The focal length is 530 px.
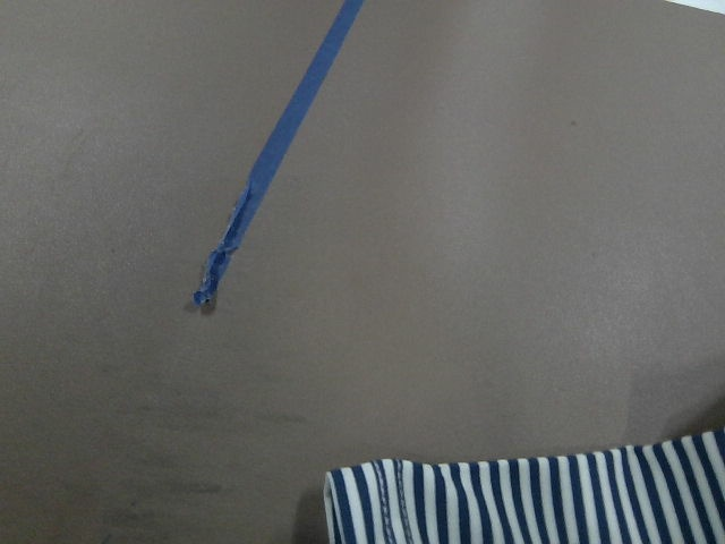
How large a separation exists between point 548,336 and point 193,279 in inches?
5.13

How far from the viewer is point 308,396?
0.173 meters

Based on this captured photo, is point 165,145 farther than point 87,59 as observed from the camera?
No

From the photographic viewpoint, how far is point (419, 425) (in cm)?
17.1

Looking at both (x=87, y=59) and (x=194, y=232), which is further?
(x=87, y=59)

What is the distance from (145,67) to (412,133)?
131 mm

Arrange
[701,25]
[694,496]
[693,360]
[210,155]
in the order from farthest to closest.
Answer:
[701,25] > [210,155] > [693,360] > [694,496]

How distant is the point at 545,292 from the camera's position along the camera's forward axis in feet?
0.649

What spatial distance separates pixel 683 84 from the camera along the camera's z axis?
0.858 ft

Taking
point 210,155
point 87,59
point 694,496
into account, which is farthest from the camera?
point 87,59

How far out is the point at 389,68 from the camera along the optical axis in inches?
10.08

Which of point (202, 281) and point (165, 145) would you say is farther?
point (165, 145)

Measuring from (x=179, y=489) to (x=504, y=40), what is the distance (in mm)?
252

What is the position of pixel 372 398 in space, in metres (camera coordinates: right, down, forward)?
(0.003, 0.041, 0.174)

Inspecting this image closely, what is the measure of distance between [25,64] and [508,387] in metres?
0.258

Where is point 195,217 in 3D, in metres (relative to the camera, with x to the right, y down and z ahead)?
(-0.066, -0.023, 0.207)

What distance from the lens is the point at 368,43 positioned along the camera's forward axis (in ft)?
0.869

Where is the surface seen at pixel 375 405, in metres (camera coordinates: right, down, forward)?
(0.004, 0.043, 0.173)

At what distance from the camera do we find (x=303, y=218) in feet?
0.686

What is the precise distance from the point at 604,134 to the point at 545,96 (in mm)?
33

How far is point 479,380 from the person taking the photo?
17.9 cm

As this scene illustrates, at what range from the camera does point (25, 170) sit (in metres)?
0.215

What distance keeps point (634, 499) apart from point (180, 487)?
138mm
